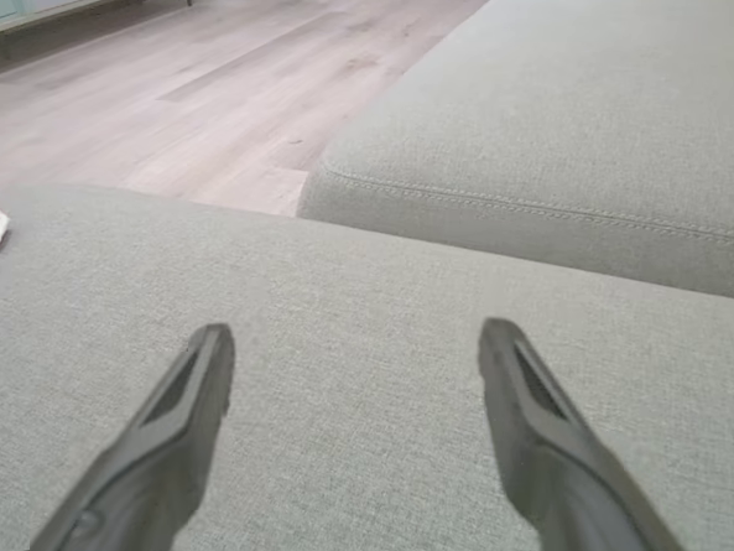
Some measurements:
Which one is more in the foreground, the spot at <728, 310> or the spot at <164, 164>? Tell me briefly.

The closer one is the spot at <728, 310>.

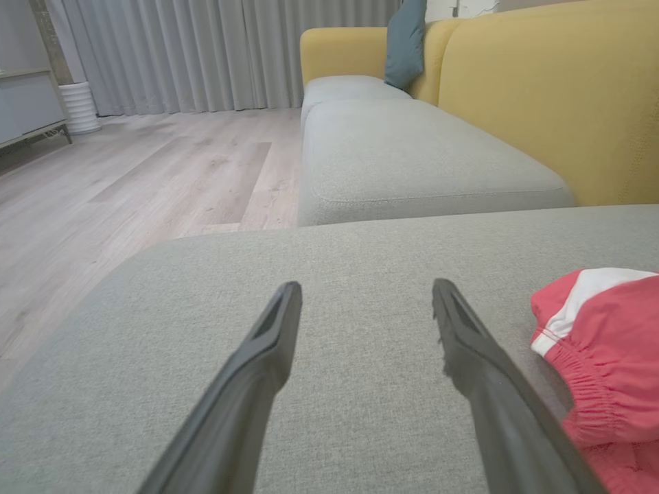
Which one is more in the foreground, the spot at <421, 261> or the spot at <167, 219>? Tell me briefly.

The closer one is the spot at <421, 261>.

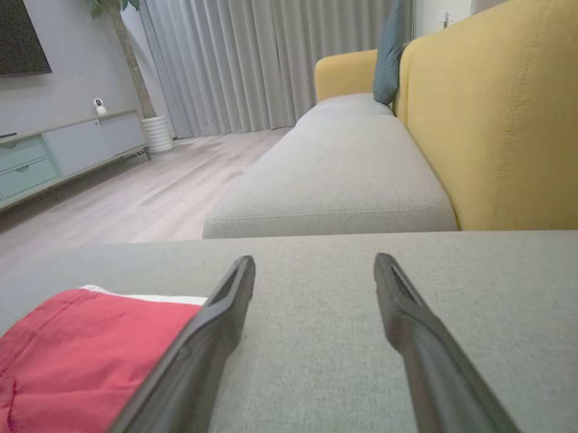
Which one is more in the foreground, the spot at <235, 311> or the spot at <307, 29>? Tell me briefly.

The closer one is the spot at <235, 311>.

